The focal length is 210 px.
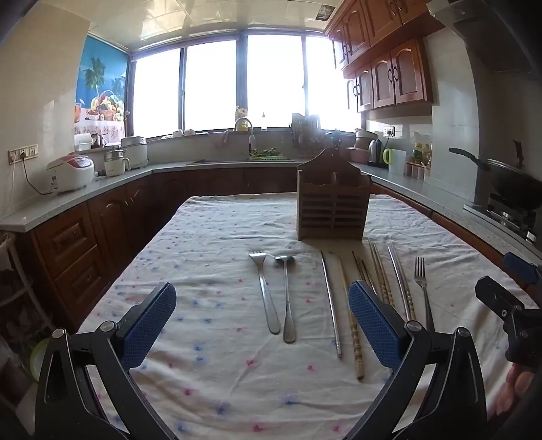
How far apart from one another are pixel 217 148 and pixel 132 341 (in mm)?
1984

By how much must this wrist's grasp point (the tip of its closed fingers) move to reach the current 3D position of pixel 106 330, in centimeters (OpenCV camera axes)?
(-6.0, 0.7, -7.4)

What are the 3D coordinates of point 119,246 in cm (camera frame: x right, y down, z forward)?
(-83.6, 14.3, 103.1)

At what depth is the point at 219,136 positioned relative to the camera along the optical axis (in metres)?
1.818

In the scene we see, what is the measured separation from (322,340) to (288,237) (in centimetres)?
26.0

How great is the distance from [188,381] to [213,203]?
56.4 cm

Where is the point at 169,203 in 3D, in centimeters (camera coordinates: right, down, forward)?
(-70.5, -14.6, 149.9)

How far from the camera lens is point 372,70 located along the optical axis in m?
1.107

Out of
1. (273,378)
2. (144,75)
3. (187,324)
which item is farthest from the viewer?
(144,75)

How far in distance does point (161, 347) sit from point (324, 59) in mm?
2559

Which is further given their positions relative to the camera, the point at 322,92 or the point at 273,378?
the point at 322,92

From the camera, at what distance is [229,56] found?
5.564 ft

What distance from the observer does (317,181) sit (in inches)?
16.78

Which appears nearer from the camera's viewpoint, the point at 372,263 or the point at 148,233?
the point at 372,263

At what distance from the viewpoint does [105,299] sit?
0.754ft

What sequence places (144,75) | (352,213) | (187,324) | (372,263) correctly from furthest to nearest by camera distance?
(144,75) → (352,213) → (372,263) → (187,324)

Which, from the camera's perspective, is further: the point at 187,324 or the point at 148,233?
the point at 148,233

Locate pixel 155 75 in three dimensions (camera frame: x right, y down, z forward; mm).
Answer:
(-1202, -1675, 1718)

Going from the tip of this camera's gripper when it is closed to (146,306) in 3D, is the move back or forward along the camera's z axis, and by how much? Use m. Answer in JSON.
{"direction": "back", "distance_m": 0.054}

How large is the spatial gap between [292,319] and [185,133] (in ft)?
6.889

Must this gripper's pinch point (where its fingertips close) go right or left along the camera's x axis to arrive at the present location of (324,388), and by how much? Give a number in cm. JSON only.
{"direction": "right", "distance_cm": 5.7}

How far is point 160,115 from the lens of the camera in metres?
1.907

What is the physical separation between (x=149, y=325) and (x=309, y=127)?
1.841m

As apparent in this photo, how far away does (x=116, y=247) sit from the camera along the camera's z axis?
996 mm

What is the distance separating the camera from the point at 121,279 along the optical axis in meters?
0.279

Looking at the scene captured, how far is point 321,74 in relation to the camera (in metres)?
1.759

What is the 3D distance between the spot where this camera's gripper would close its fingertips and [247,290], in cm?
15.7
